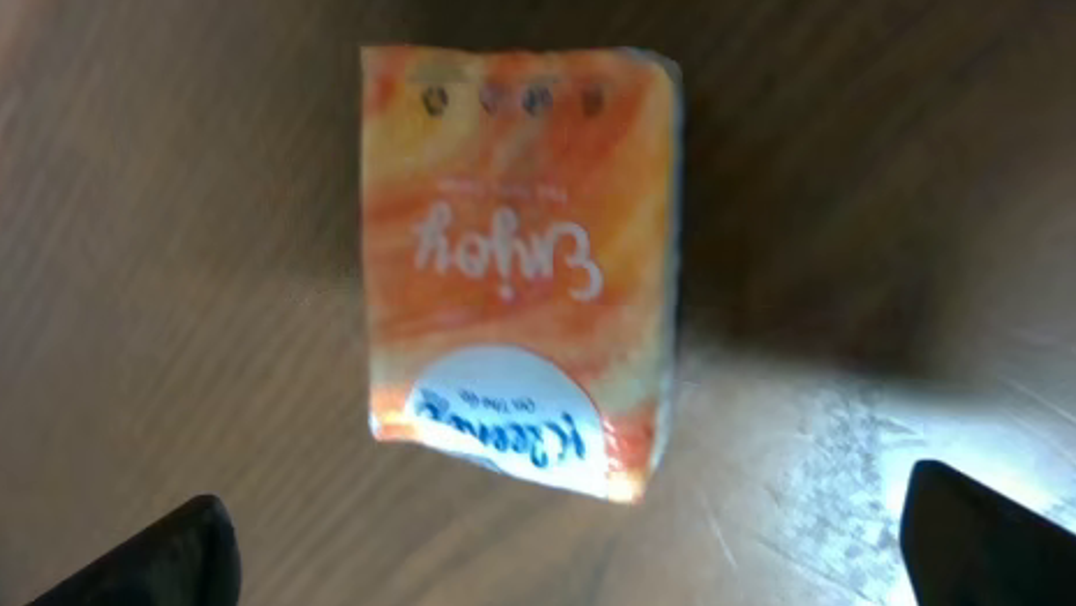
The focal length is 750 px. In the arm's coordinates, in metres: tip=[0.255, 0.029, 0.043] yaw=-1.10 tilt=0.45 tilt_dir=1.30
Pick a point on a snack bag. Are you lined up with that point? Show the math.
Snack bag: pixel (519, 142)
Spot straight below the gripper: (610, 462)
Gap right in the image ≈ -0.015 m
Gap up in the image ≈ 0.052 m
Image right, in the arm's axes = (cos(yaw), sin(yaw)) = (cos(-1.10), sin(-1.10)) = (0.454, -0.891)
Image up, in the arm's axes = (-sin(yaw), cos(yaw)) = (0.891, 0.454)
Move = gap right × image right + gap up × image up = -0.015 × (0.454, -0.891) + 0.052 × (0.891, 0.454) = (0.040, 0.037) m
Target = tip + move = (0.255, 0.029) + (0.040, 0.037) = (0.295, 0.066) m
Distance to move = √(0.040² + 0.037²) = 0.054 m
Lined up (within 0.02 m)? 0.054 ≥ 0.02, so no
